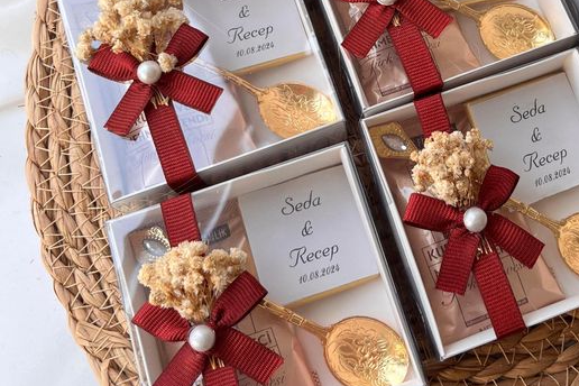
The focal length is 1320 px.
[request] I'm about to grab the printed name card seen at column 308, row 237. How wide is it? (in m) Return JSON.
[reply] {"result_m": 0.045}
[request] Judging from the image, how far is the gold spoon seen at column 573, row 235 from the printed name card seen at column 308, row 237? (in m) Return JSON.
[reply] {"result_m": 0.099}
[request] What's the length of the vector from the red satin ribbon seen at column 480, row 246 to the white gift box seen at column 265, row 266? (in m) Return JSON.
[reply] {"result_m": 0.080}
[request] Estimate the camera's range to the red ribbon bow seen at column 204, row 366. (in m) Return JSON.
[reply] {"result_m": 0.458}
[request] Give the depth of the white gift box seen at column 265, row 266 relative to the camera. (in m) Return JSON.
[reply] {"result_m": 0.488}
